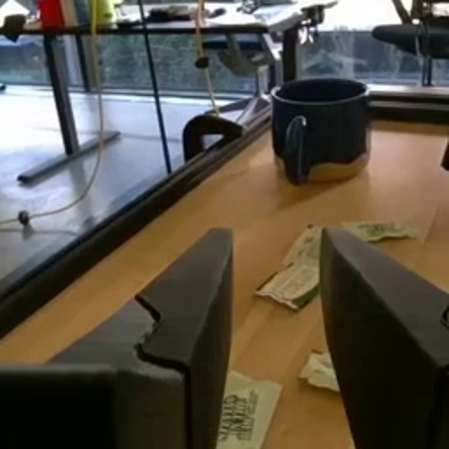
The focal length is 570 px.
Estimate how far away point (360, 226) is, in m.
0.498
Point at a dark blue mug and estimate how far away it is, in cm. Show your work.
Pixel: (320, 105)
Endpoints: (273, 131), (369, 131)
Apparent span = 369 − 273 = 96 px
Actual span ≈ 10.0 cm
Depth = focal length × actual span ÷ apparent span = 570 × 10.0 ÷ 96 = 59.4 cm
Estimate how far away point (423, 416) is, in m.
0.065
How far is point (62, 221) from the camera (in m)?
2.573
